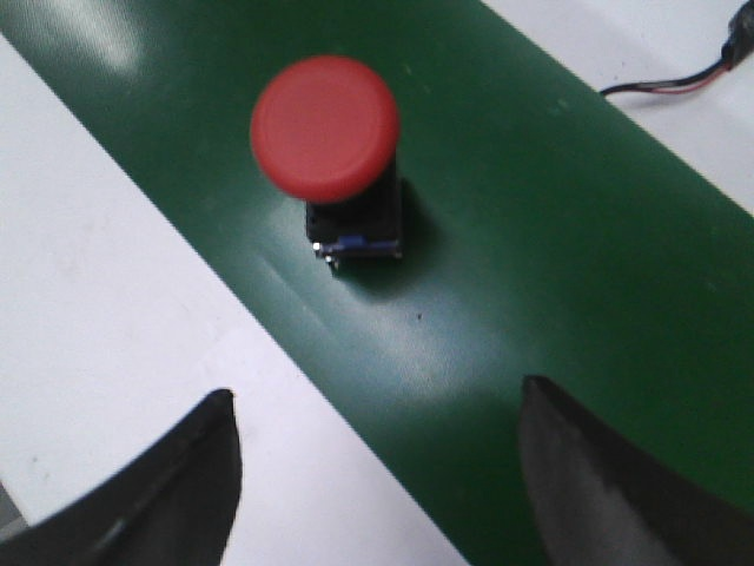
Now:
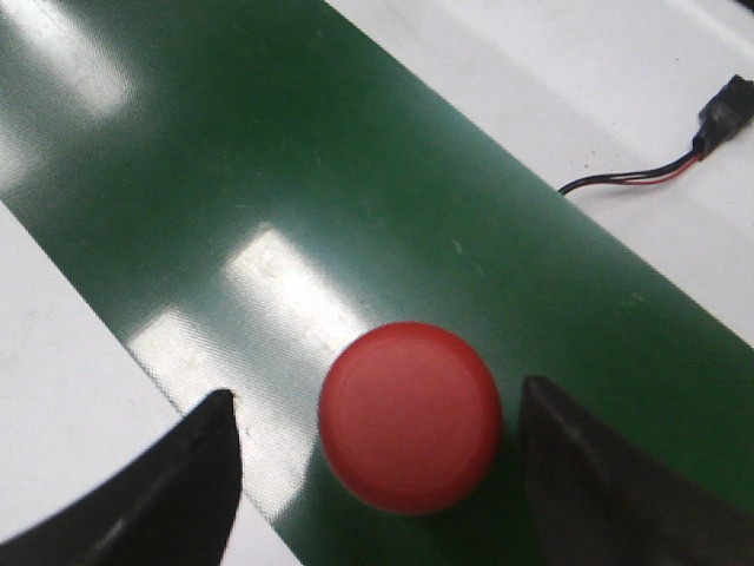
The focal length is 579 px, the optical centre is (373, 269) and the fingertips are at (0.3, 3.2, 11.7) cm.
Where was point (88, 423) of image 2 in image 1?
[145, 325]
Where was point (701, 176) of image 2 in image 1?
[730, 85]
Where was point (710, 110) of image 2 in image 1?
[741, 18]
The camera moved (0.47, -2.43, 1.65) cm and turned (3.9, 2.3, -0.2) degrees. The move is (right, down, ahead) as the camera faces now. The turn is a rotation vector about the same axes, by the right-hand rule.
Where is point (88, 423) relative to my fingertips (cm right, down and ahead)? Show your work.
In image 1: (145, 325)
Lens distortion: small
With the camera's turn undone = (145, 325) rotated by (-3.9, -2.3, 0.2) degrees = (115, 366)
Shift in y = 366 - 423 = -57 px
Pixels from centre = 366 - 269 = 97 px
Depth = (focal length * move down - pixels from centre * move ahead) / shift = (579 * (-2.43) - 97 * 1.65) / (-57) = (-1406.97 - 160.05) / (-57) = -1567.02 / (-57) = 27.5 cm
Right of the camera = (x - centre x) * depth / focal length = (88 - 373) * 27.5 / 579 = -13.5 cm
Down from the camera = (y - centre y) * depth / focal length = (423 - 269) * 27.5 / 579 = 7.3 cm
From the fingertips = (right, down, depth) - fingertips = (-13.5, 7.3, 27.5) - (0.3, 3.2, 11.7) = (-13.8, 4.1, 15.8) cm
Between the fingers? no
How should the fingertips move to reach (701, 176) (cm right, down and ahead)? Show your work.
In image 1: (730, 85)
Lens distortion: small
With the camera's turn undone = (730, 85) rotated by (-3.9, -2.3, 0.2) degrees = (693, 132)
Shift in y = 132 - 176 = -44 px
Pixels from centre = 132 - 269 = -137 px
Depth = (focal length * move down - pixels from centre * move ahead) / shift = (579 * (-2.43) - (-137) * 1.65) / (-44) = (-1406.97 - (-226.05)) / (-44) = -1180.92 / (-44) = 26.8 cm
Right of the camera ~ 15.0 cm
Down from the camera ~ -4.3 cm
From the fingertips = (right, down, depth) - fingertips = (15.0, -4.3, 26.8) - (0.3, 3.2, 11.7) = (14.7, -7.5, 15.1) cm
Between the fingers? no
